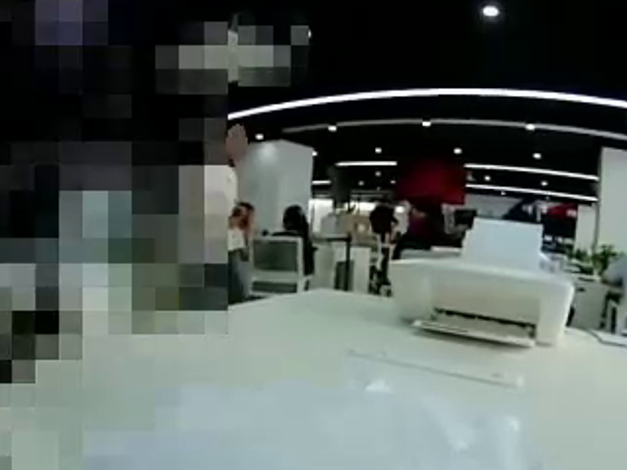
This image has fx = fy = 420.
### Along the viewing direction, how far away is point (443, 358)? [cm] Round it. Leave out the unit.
66

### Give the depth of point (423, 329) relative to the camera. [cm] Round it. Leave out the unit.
88

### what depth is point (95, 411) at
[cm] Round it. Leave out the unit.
41

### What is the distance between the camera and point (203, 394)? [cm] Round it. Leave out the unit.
49

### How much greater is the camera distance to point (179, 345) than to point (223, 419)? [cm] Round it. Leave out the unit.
28

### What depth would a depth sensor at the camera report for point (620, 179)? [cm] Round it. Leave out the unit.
444

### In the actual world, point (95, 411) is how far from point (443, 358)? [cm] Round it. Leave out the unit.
55

